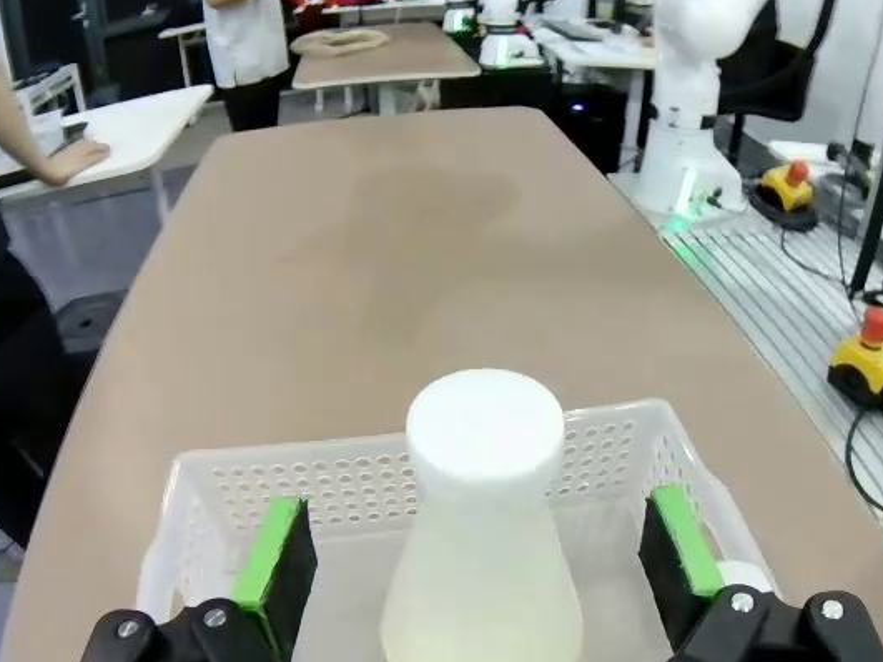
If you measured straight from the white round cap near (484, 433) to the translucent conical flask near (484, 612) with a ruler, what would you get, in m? 0.069
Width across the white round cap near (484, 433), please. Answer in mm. 46
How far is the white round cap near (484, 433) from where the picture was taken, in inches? 6.8
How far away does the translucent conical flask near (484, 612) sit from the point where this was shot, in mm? 192
